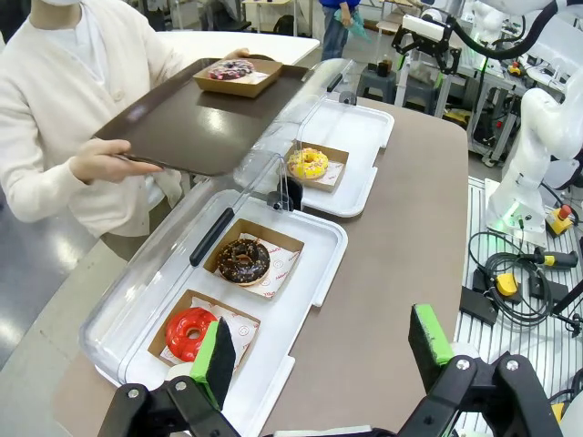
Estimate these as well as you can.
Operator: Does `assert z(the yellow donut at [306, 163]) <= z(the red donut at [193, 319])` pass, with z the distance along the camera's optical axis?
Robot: No.
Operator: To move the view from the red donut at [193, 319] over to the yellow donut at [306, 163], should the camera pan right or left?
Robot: Right.
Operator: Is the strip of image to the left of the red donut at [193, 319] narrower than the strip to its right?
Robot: Yes.
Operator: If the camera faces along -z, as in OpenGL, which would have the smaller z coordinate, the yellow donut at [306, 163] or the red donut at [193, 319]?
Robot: The yellow donut.
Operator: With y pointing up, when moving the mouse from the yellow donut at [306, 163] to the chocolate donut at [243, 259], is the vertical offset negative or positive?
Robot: Negative.
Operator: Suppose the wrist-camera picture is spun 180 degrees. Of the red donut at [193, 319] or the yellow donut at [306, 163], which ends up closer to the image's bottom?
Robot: The yellow donut.
